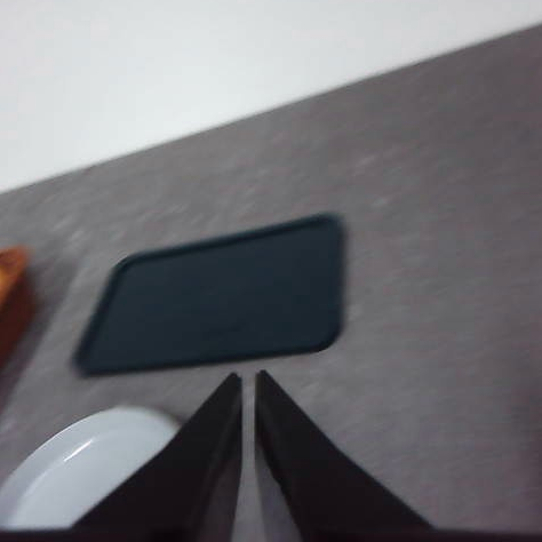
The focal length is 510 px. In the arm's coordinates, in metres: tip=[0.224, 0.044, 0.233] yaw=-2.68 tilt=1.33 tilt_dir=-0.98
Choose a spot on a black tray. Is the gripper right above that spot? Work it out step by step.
Black tray: pixel (220, 295)
Where the gripper would land: below the image
Offset right in the image ≈ -0.116 m
Offset up in the image ≈ 0.290 m
Image right, in the arm's axes = (cos(yaw), sin(yaw)) = (cos(-2.68), sin(-2.68)) = (-0.895, -0.445)
Image up, in the arm's axes = (-sin(yaw), cos(yaw)) = (0.445, -0.895)
Move = offset right · image right + offset up · image up = -0.116 · (-0.895, -0.445) + 0.290 · (0.445, -0.895) = (0.233, -0.208) m
Target = tip + move = (0.224, 0.044) + (0.233, -0.208) = (0.457, -0.164) m
Distance to move = √(0.233² + (-0.208)²) = 0.312 m
Lined up (within 0.02 m)? 0.312 ≥ 0.02, so no
